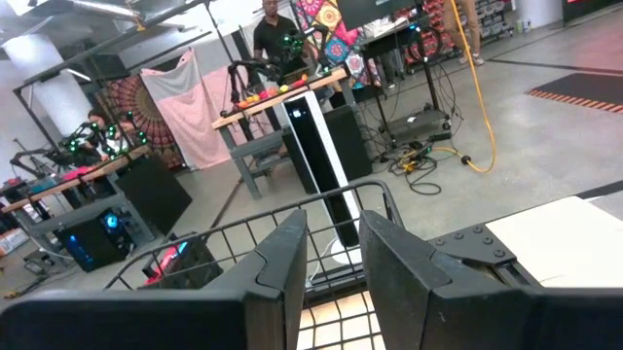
Between the spot at (456,332) and the spot at (112,208), which is at greater depth?
1) the spot at (112,208) 2) the spot at (456,332)

1) the spot at (112,208)

Does the spot at (428,157) or the spot at (192,222) sit farther from the camera?
1) the spot at (428,157) 2) the spot at (192,222)

2) the spot at (192,222)

Tell me the distance between the spot at (456,332) and the spot at (428,157).
1) 8.7 ft 2) 18.7 ft 3) 5.9 ft 4) 12.8 ft

1) 8.7 ft

